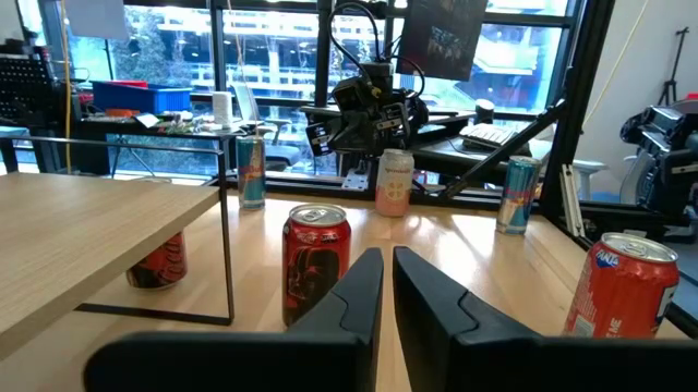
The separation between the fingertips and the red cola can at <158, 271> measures 374 millimeters.
